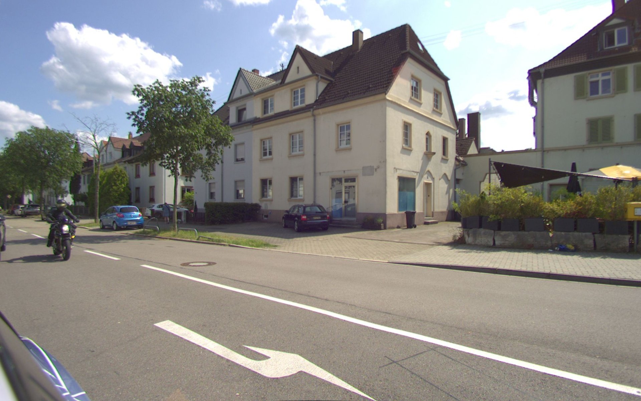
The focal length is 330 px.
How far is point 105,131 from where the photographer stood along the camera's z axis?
24.1 meters

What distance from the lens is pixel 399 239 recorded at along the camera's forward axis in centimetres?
1397

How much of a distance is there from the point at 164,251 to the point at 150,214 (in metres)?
20.5

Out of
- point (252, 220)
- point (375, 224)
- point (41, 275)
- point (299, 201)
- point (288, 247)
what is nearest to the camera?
point (41, 275)

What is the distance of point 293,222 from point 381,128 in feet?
22.6

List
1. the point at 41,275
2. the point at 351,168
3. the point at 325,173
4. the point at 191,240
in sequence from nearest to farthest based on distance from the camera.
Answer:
the point at 41,275, the point at 191,240, the point at 351,168, the point at 325,173

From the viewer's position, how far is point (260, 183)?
25377 mm

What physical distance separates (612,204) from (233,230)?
55.4 feet

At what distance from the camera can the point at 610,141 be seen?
21.3 meters

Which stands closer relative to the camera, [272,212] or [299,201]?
[299,201]

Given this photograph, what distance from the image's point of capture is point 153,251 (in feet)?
36.4

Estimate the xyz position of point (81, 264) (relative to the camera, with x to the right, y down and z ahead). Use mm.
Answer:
(-5856, 1585, 8344)

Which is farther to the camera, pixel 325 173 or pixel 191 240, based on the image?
pixel 325 173

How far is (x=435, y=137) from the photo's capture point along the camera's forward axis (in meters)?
22.8

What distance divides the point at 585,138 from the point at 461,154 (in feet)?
26.6

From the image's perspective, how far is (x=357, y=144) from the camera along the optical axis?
19.3 metres

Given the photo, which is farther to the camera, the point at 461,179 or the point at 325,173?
the point at 461,179

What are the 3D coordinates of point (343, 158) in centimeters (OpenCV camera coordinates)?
(165, -236, 1998)

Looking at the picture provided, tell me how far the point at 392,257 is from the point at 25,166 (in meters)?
45.2

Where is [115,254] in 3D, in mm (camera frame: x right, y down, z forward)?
(-6082, 1624, 10098)

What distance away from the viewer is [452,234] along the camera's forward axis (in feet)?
52.2

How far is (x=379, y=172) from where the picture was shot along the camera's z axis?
59.9ft

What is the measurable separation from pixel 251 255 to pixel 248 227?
38.5 ft
